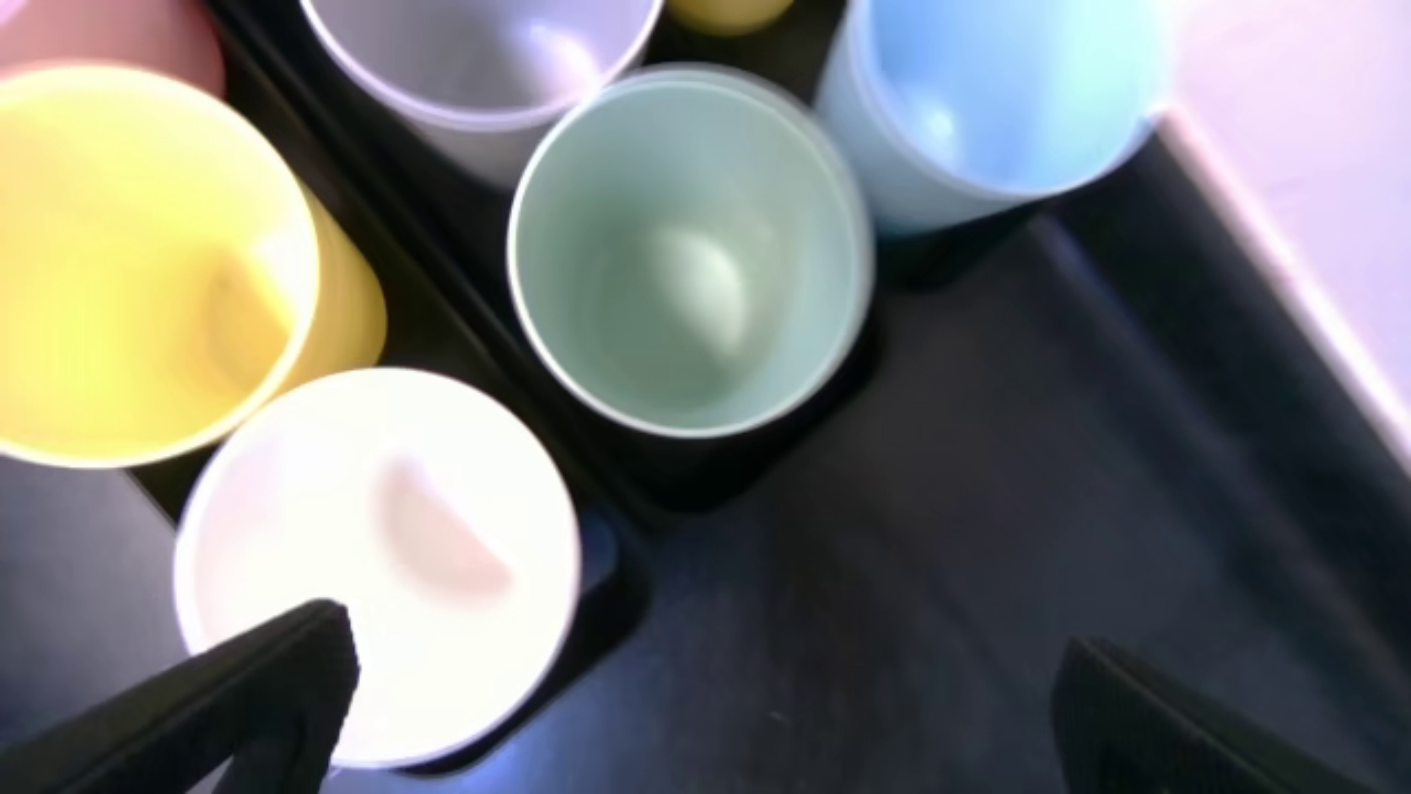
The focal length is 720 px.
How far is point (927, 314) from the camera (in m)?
0.249
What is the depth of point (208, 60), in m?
0.222
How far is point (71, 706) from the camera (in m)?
0.216
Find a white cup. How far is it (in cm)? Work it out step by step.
Location: (375, 550)
Opposite edges: (229, 439), (540, 678)
Size in pixels = √((540 − 229)² + (678 − 439)²) = 392 px
True size ≈ 7.7 cm
Distance = focal length × true size / size in pixels = 720 × 7.7 / 392 = 14.1 cm
